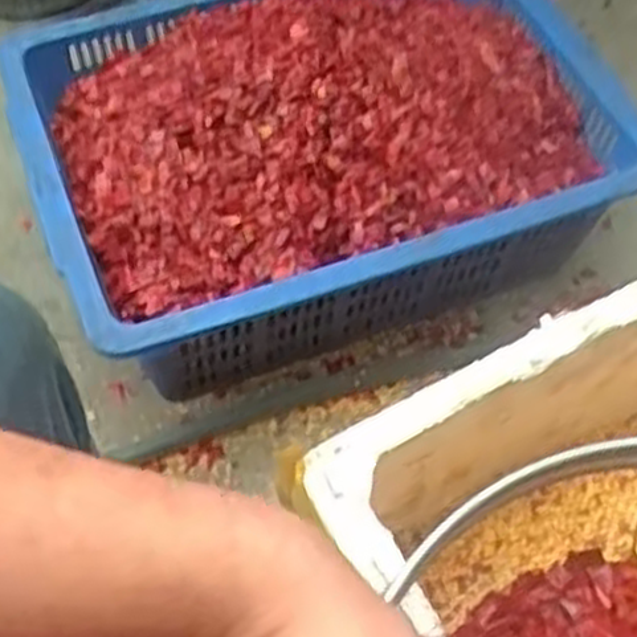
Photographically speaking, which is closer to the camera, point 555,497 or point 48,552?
point 48,552

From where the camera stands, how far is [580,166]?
0.948 meters

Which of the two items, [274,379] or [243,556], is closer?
[243,556]

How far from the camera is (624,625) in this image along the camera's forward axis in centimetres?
54.9

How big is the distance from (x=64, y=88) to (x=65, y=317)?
233 mm

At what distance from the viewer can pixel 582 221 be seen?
960 millimetres

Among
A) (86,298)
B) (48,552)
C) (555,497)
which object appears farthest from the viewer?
(86,298)

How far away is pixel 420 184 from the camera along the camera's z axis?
0.879m

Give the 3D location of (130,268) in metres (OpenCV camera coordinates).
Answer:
(-0.164, -0.044, 0.886)

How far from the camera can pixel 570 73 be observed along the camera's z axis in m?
0.998

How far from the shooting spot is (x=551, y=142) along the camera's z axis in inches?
37.16

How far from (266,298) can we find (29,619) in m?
0.515

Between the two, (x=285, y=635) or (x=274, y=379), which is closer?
(x=285, y=635)

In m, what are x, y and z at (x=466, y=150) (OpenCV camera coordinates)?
(0.130, -0.148, 0.890)

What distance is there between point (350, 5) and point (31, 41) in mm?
316

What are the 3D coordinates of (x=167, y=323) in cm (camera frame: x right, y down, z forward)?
(-11.9, 0.4, 80.4)

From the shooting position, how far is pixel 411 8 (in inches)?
38.80

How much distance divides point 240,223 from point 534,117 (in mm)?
298

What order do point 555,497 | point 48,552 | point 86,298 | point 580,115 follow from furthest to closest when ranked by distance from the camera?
point 580,115 → point 86,298 → point 555,497 → point 48,552

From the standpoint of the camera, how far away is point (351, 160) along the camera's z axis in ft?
2.853

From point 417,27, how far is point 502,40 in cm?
9.3

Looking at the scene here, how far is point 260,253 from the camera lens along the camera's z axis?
869 millimetres

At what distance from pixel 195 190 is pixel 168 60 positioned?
0.161 metres
